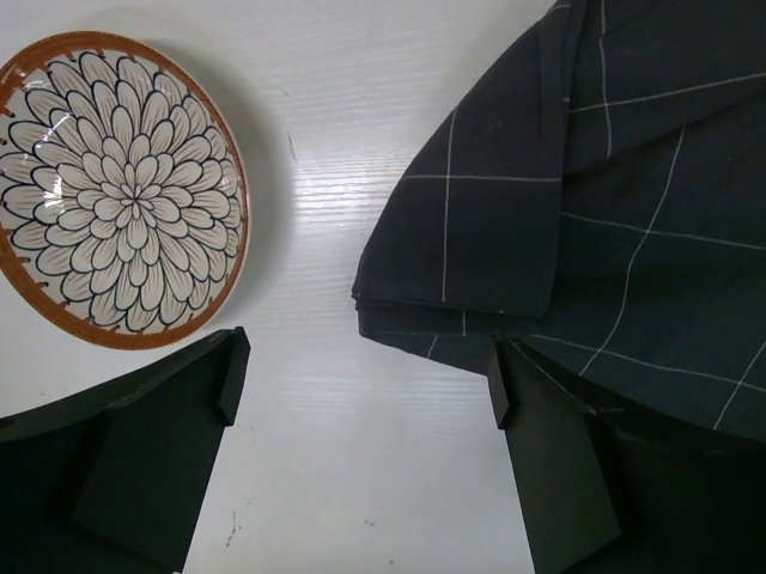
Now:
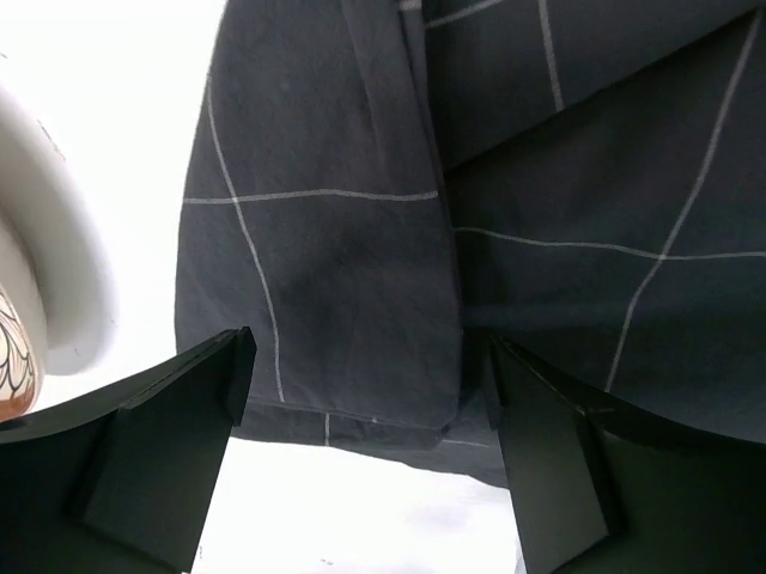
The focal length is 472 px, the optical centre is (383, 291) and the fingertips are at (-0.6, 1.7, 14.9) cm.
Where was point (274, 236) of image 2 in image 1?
[464, 204]
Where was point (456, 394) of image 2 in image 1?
[549, 296]
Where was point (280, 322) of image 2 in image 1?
[451, 253]
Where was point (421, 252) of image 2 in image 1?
[544, 212]
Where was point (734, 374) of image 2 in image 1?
[681, 296]
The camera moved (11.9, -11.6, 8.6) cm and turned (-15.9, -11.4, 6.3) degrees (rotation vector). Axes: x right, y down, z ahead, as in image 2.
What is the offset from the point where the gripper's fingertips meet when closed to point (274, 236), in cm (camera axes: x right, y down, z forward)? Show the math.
Same point in image 1: (464, 204)
Lens distortion: small
Corrected for the turn = (464, 204) rotated by (15.9, 11.4, -6.3) degrees = (560, 31)
Parallax in x = 560 - 274 = 286 px
Pixels from centre = 560 - 383 = 177 px
Depth = (focal length · move right - pixels from centre · move ahead) / parallax = (472 · 11.9 - 177 · 8.6) / 286 = (5616.8 - 1522.2) / 286 = 4094.6 / 286 = 14.3 cm
Right of the camera = (x - centre x) · depth / focal length = (274 - 383) · 14.3 / 472 = -3.3 cm
Down from the camera = (y - centre y) · depth / focal length = (236 - 291) · 14.3 / 472 = -1.7 cm
From the fingertips = (right, down, depth) - fingertips = (-3.3, -1.7, 14.3) - (-0.6, 1.7, 14.9) = (-2.7, -3.4, -0.6) cm
If I closed now, would that point be between the fingertips? no
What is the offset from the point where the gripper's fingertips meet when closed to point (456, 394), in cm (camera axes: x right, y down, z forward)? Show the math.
Same point in image 1: (549, 296)
Lens distortion: small
Corrected for the turn = (549, 296) rotated by (15.9, 11.4, -6.3) degrees = (667, 128)
Parallax in y = 128 - 394 = -266 px
Pixels from centre = 128 - 291 = -163 px
Depth = (focal length · move down - pixels from centre · move ahead) / parallax = (472 · (-11.6) - (-163) · 8.6) / (-266) = (-5475.2 - (-1401.8)) / (-266) = -4073.4 / (-266) = 15.3 cm
Right of the camera = (x - centre x) · depth / focal length = (456 - 383) · 15.3 / 472 = 2.4 cm
Down from the camera = (y - centre y) · depth / focal length = (394 - 291) · 15.3 / 472 = 3.3 cm
From the fingertips = (right, down, depth) - fingertips = (2.4, 3.3, 15.3) - (-0.6, 1.7, 14.9) = (3.0, 1.6, 0.4) cm
If I closed now, would that point be between the fingertips? maybe
